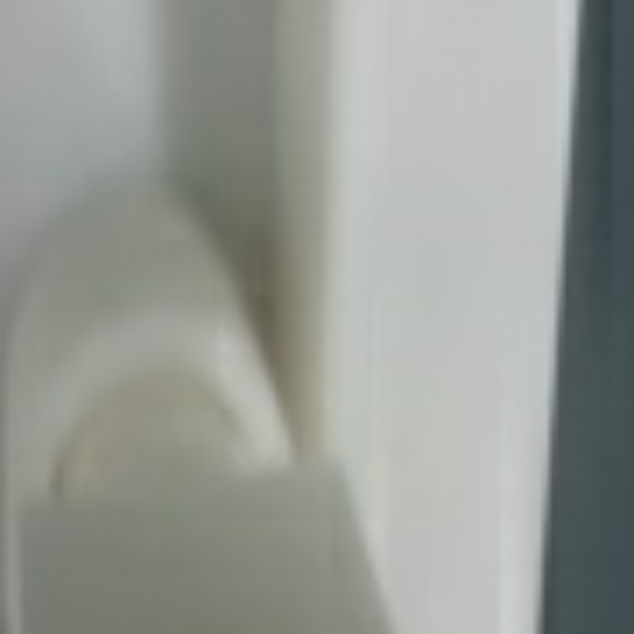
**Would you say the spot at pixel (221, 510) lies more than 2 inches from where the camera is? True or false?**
true

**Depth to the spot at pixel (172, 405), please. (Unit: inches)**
4.5 inches

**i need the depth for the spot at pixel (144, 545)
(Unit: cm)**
9.3 centimetres

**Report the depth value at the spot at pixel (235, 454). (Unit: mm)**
114 millimetres

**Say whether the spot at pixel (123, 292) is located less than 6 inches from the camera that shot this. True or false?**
true

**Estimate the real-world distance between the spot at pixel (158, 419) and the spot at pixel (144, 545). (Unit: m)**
0.020 metres

